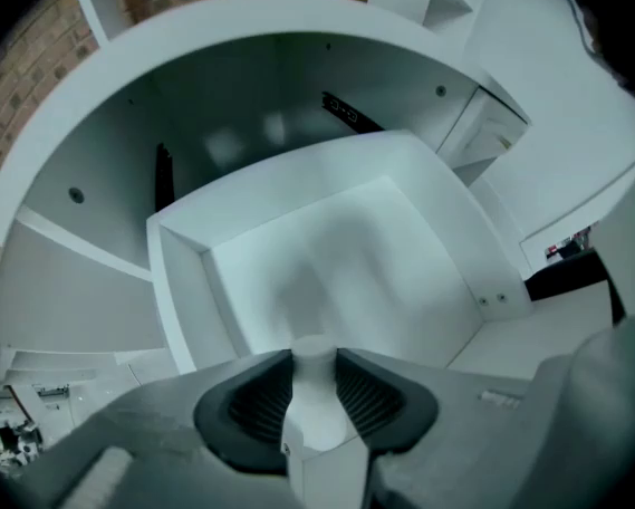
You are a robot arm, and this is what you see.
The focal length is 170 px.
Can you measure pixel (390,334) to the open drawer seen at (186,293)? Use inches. about 8.5 in
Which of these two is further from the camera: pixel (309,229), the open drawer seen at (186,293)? pixel (309,229)
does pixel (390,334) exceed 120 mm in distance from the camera yes
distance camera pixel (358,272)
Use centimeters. about 19.8 cm
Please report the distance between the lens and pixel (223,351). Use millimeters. about 134 mm
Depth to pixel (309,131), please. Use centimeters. about 29.0 cm
